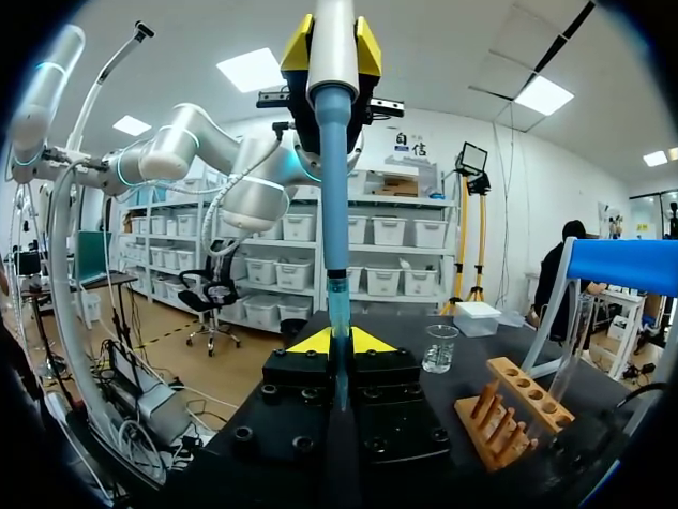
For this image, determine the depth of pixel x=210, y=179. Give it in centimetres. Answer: Approximately 217 centimetres.
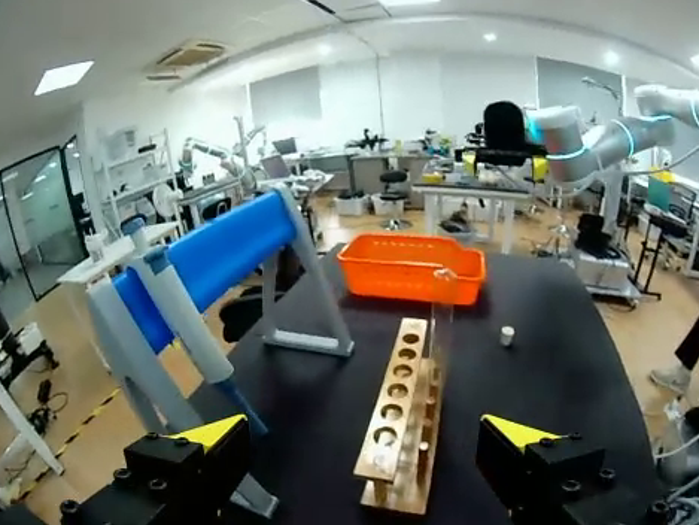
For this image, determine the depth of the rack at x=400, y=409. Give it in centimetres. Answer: Approximately 29 centimetres.
